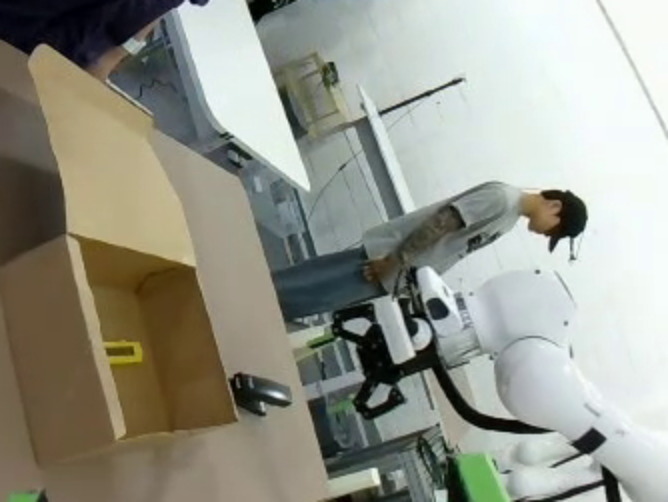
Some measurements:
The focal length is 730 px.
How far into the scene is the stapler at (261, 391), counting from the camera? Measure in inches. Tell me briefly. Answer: That's 38.7 inches.
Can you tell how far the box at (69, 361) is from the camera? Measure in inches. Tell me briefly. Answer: The box at (69, 361) sits about 22.2 inches away.
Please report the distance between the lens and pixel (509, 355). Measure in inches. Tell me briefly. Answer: 35.1 inches from the camera.
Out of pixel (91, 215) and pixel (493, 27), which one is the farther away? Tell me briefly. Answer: Looks like pixel (493, 27).
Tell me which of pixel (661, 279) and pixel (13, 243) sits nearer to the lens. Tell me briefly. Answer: Pixel (13, 243), I think.
